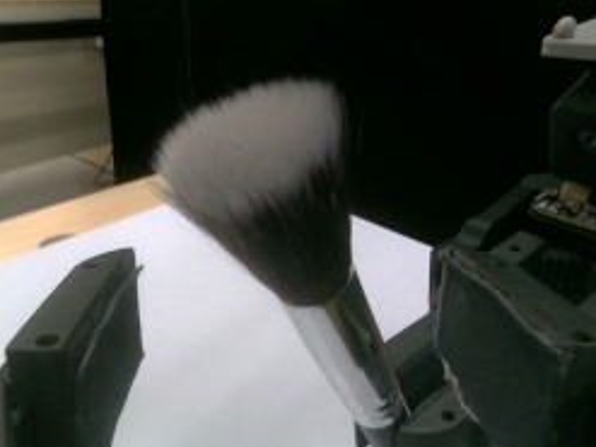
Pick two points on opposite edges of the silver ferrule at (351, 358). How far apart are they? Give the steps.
True size ≈ 1.2 cm
Edge pixels: (323, 371), (382, 344)
Apparent size = √((382 − 323)² + (371 − 344)²) = 65 px
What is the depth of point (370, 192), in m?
1.113
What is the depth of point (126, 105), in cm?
139.0
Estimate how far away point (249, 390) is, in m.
0.330
